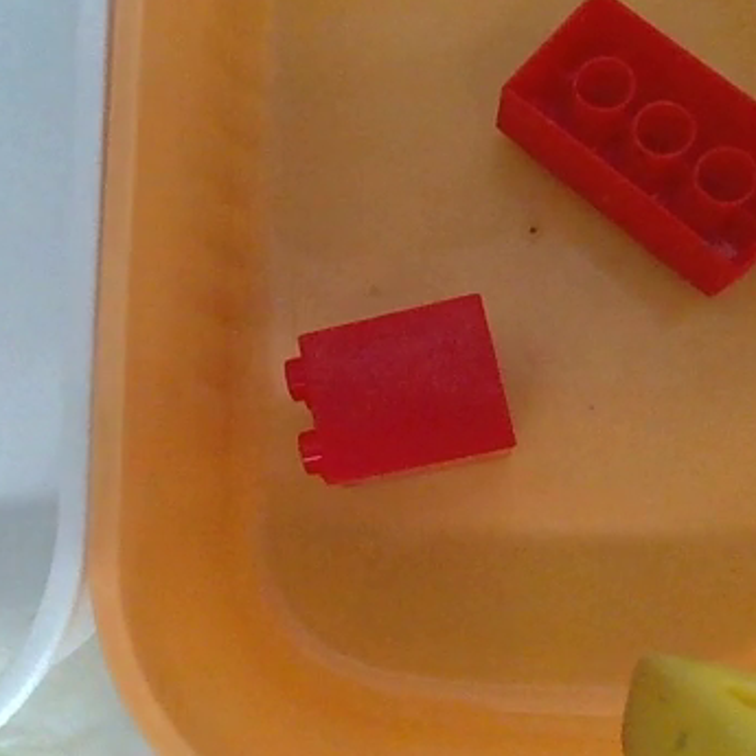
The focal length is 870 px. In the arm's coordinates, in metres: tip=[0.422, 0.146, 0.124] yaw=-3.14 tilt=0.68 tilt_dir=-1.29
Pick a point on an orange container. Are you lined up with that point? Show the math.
Orange container: pixel (180, 498)
Spot straight below the gripper: (382, 620)
Gap right in the image ≈ -0.036 m
Gap up in the image ≈ 0.027 m
Image right, in the arm's axes = (cos(yaw), sin(yaw)) = (cos(-3.14), sin(-3.14)) = (-1.000, -0.002)
Image up, in the arm's axes = (-sin(yaw), cos(yaw)) = (0.002, -1.000)
Move = gap right × image right + gap up × image up = -0.036 × (-1.000, -0.002) + 0.027 × (0.002, -1.000) = (0.036, -0.027) m
Goal = tip + move = (0.422, 0.146) + (0.036, -0.027) = (0.458, 0.119) m
Length of the move = √(0.036² + (-0.027)²) = 0.045 m
Lined up (within 0.02 m)? 0.045 ≥ 0.02, so no
